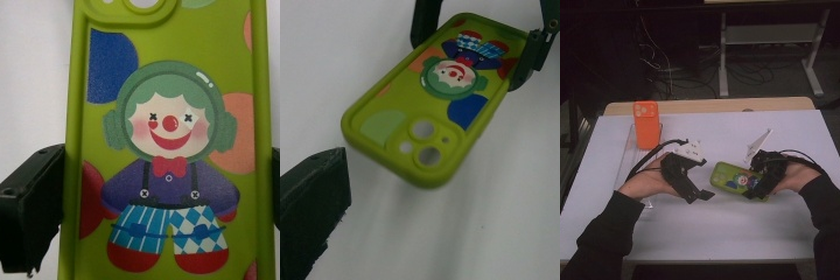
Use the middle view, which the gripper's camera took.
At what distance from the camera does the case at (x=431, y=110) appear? 15.4 centimetres
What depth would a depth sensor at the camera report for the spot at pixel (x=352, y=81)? 26.9 centimetres
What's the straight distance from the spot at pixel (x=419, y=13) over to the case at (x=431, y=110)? 7.7 centimetres
